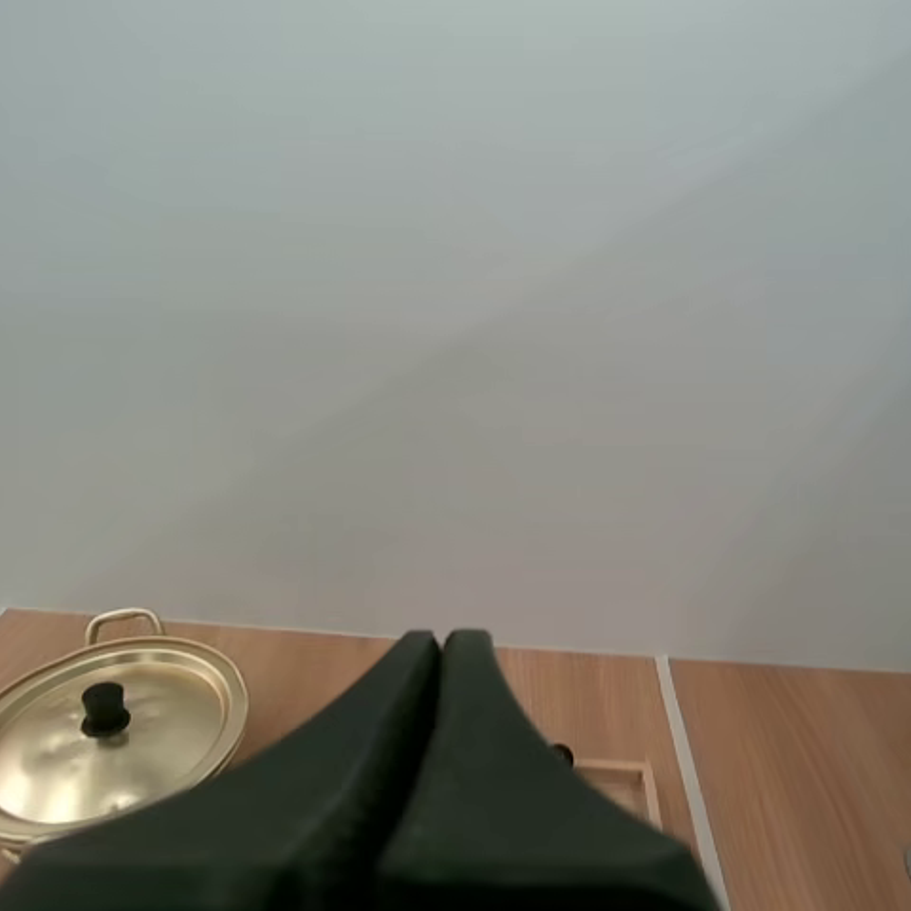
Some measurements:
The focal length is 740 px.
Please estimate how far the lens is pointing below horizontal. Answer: 25°
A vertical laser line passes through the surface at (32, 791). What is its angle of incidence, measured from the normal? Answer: 10°
